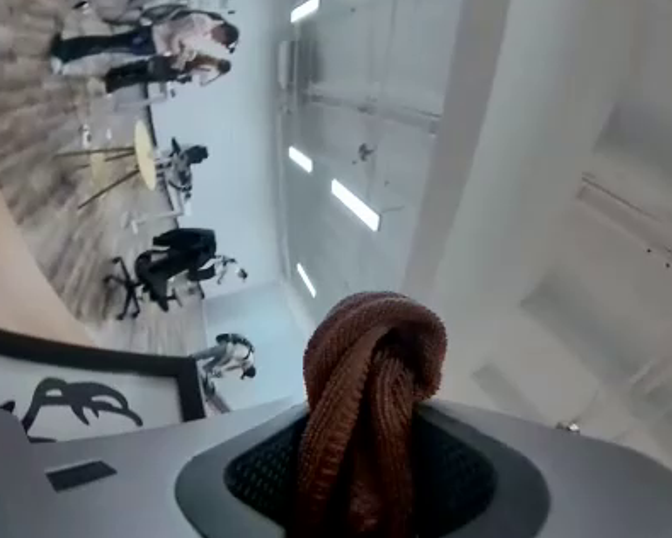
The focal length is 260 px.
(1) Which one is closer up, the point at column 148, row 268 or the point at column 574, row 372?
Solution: the point at column 574, row 372
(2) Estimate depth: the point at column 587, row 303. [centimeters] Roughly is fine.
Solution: 155 cm
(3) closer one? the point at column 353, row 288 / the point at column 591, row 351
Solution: the point at column 591, row 351
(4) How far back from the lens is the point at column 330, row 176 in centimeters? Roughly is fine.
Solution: 563 cm
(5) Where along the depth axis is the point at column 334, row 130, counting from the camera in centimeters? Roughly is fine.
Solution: 493 cm
